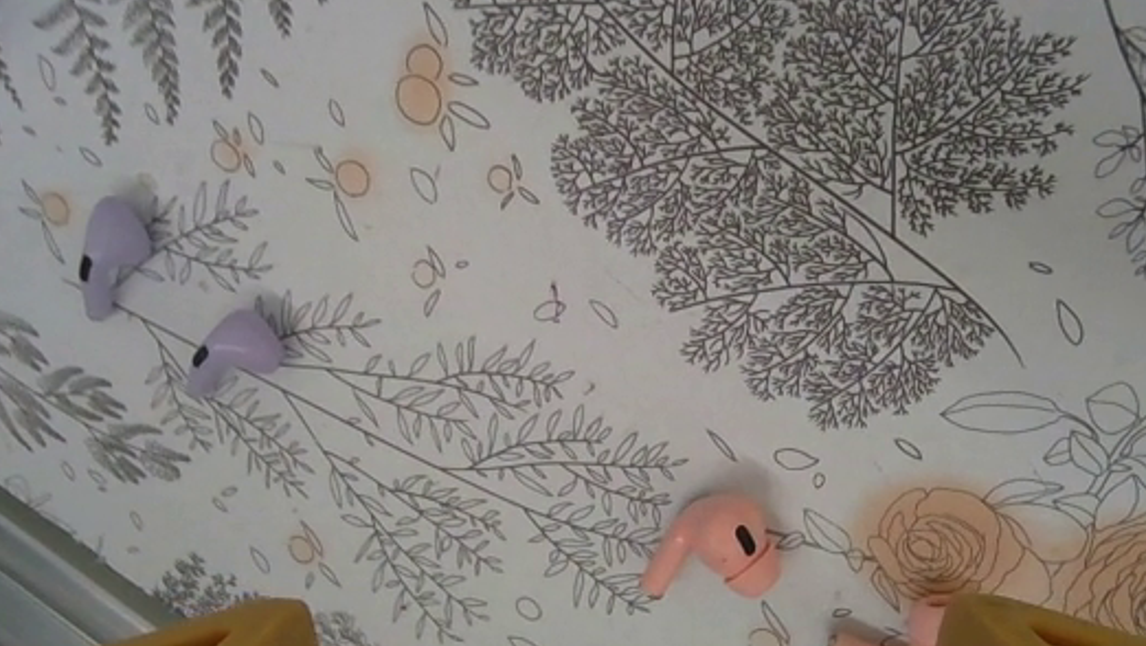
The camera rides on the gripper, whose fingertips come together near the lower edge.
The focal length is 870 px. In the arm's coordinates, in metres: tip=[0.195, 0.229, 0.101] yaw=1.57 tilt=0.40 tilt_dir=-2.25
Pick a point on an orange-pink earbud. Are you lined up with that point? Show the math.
Orange-pink earbud: pixel (721, 526)
Going straight down, the gripper lands at: (764, 404)
Offset right in the image ~ -0.006 m
Offset up in the image ~ -0.021 m
Image right, in the arm's axes = (cos(yaw), sin(yaw)) = (cos(1.57), sin(1.57)) = (0.001, 1.000)
Image up, in the arm's axes = (-sin(yaw), cos(yaw)) = (-1.000, 0.001)
Move = offset right * image right + offset up * image up = -0.006 * (0.001, 1.000) + (-0.021) * (-1.000, 0.001) = (0.021, -0.006) m
Goal = tip + move = (0.195, 0.229) + (0.021, -0.006) = (0.216, 0.223) m
Length of the move = sqrt(0.021**2 + (-0.006)**2) = 0.022 m
Lined up (within 0.02 m)? 0.022 >= 0.02, so no
